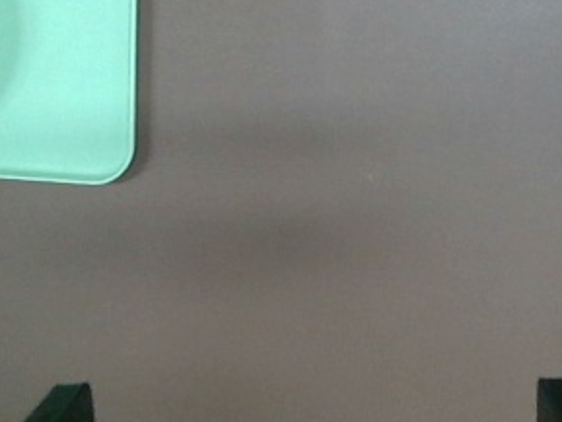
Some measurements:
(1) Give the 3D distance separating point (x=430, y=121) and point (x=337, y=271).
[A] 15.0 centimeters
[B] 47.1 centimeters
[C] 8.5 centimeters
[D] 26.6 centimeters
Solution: A
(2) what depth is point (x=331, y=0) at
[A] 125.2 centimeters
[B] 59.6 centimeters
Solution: B
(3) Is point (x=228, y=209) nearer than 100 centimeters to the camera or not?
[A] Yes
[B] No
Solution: A
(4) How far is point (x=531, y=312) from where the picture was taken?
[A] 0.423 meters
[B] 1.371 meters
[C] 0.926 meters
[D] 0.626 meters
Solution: D
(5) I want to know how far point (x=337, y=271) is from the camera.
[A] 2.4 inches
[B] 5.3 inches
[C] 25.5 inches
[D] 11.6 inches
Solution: C
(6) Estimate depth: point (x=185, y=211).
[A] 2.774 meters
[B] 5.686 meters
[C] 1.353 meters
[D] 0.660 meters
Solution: D
